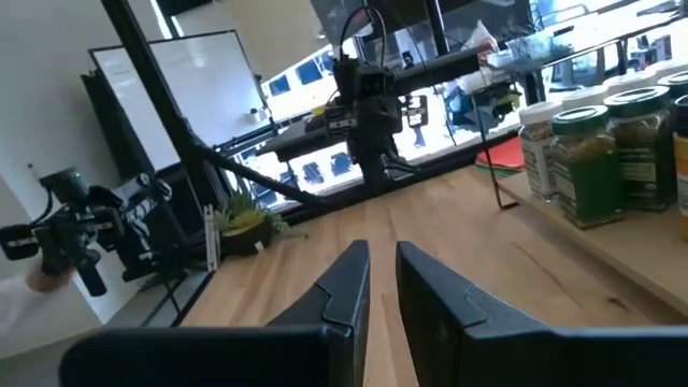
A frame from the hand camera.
**Question:** distance from camera to the point at (x=233, y=75)? I need it in cm. Digits only.
**Answer:** 285

**Question:** Ranking the point at (x=504, y=323) and the point at (x=292, y=268) by distance from the camera, which comes out farther?
**Answer:** point at (x=292, y=268)

**Question:** Where along the depth axis is the point at (x=281, y=194), counting from the camera? I need it in cm. Digits only.
**Answer:** 77

**Question:** Compare the point at (x=248, y=41) with the point at (x=643, y=160): which one is closer to the camera?
**Answer:** point at (x=643, y=160)

**Question:** Check: the point at (x=176, y=81) nearer than 300 centimeters to camera? Yes or no?
**Answer:** Yes

